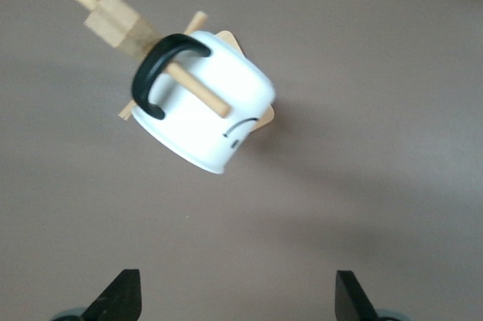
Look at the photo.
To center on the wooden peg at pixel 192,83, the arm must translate left.
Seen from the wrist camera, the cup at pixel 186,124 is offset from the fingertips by 4.4 cm left.
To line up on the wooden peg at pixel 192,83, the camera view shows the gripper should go up.
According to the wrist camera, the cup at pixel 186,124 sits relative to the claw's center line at 8.4 cm up.
